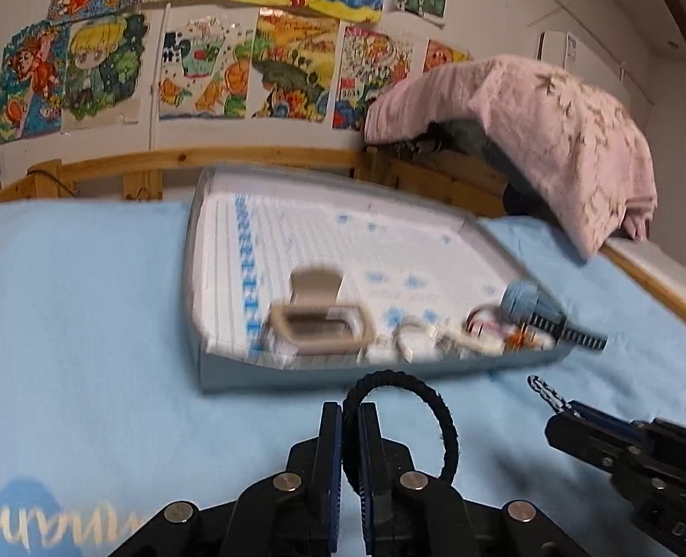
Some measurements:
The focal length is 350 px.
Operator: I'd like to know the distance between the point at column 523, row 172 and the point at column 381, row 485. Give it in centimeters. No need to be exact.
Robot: A straight line from the point at column 523, row 172 to the point at column 381, row 485 would be 63 centimeters long.
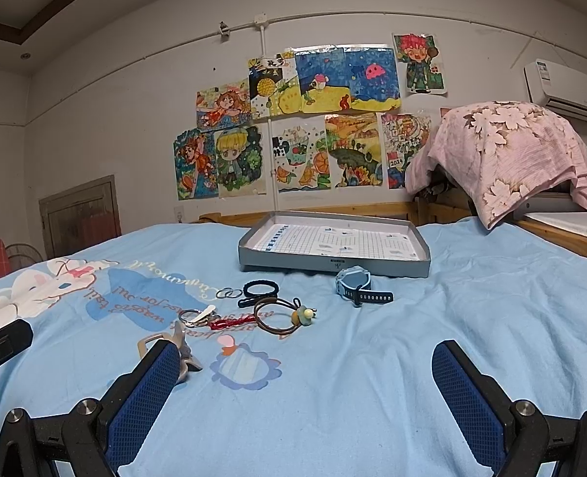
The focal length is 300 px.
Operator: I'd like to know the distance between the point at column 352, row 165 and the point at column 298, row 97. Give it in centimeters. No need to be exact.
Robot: A straight line from the point at column 352, row 165 to the point at column 298, row 97 would be 44 centimeters long.
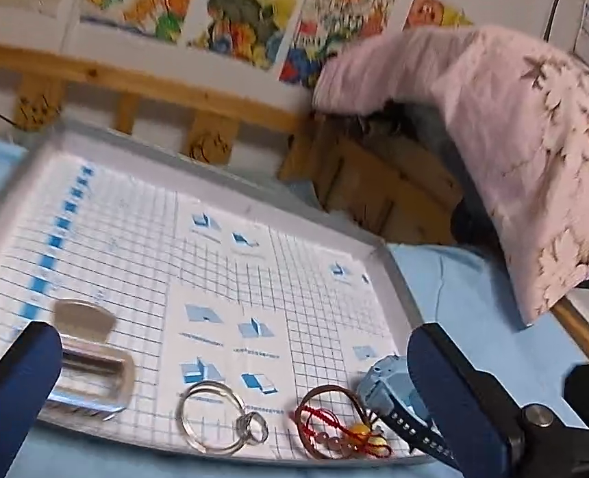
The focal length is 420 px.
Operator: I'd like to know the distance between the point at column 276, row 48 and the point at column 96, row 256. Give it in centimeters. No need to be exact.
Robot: A straight line from the point at column 276, row 48 to the point at column 96, row 256 would be 92 centimeters long.
